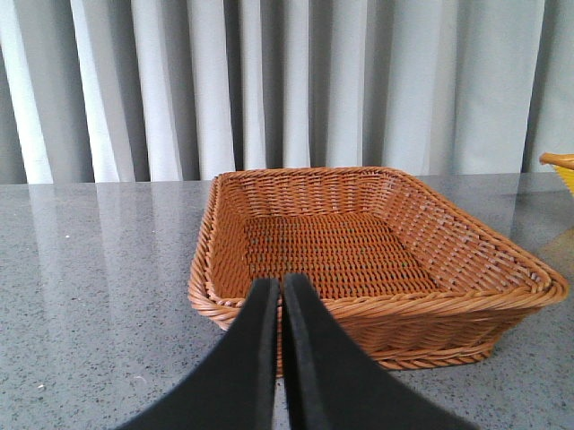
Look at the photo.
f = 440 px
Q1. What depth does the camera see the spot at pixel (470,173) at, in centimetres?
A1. About 77.9 centimetres from the camera.

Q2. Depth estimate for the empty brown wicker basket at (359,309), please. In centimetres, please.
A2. Around 24.9 centimetres.

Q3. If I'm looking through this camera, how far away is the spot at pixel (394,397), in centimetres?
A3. Estimated at 6.4 centimetres.

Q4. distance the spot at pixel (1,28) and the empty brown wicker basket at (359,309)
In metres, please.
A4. It's about 0.693 metres.

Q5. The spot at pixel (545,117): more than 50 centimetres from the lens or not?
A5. yes

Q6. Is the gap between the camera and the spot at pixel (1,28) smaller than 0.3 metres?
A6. no

